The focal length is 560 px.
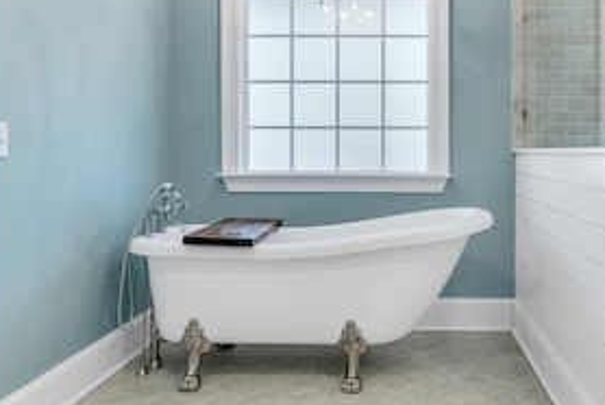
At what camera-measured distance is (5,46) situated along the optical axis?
80.6 inches

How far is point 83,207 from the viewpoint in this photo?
2570 millimetres

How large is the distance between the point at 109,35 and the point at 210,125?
816mm

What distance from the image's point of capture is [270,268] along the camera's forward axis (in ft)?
7.92

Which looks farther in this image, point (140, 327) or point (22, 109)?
point (140, 327)

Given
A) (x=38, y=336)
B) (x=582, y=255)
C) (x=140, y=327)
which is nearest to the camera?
(x=582, y=255)

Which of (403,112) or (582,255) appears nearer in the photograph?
(582,255)

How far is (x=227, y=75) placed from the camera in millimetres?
3294

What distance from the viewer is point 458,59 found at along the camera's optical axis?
9.96 ft

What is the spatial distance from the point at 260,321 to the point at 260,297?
0.36 feet

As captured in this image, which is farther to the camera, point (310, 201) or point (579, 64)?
point (310, 201)

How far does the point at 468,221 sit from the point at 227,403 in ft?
4.07

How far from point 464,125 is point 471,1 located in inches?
27.8

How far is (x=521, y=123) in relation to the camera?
2.96 metres

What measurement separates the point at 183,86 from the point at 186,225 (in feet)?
2.71

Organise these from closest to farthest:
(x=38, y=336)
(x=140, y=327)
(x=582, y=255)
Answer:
(x=582, y=255), (x=38, y=336), (x=140, y=327)

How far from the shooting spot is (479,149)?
3.06 m

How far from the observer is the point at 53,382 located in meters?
2.35

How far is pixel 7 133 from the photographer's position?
2075 mm

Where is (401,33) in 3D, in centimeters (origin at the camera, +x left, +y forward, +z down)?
(-60, 318, -100)

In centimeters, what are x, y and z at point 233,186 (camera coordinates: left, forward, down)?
(36, 334, -11)

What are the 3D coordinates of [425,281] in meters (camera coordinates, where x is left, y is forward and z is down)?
(-0.55, 2.40, 0.34)

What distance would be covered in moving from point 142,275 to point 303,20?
1.66 metres
